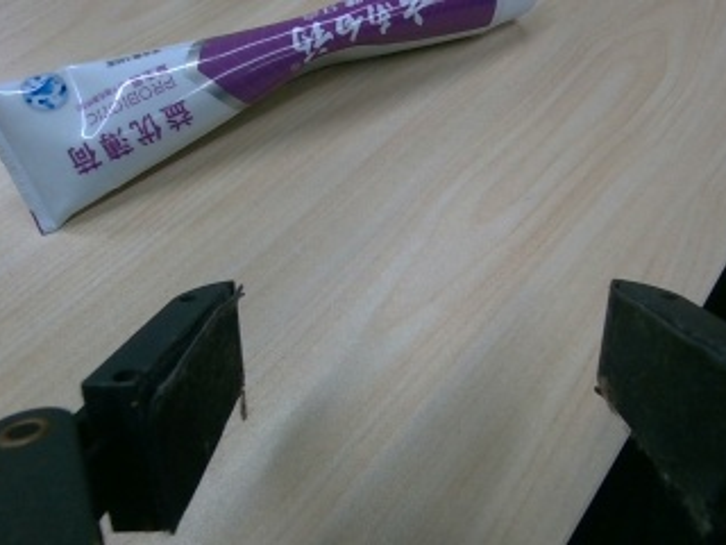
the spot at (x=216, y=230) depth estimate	15.5 cm
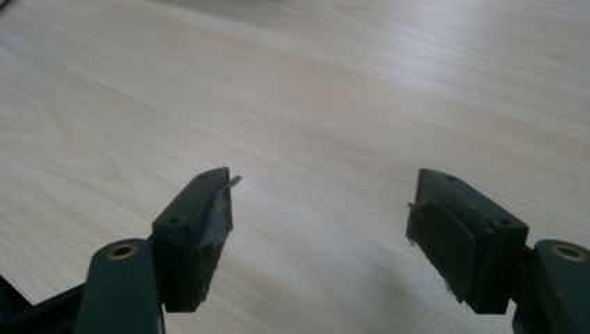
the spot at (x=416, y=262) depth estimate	12.4 cm
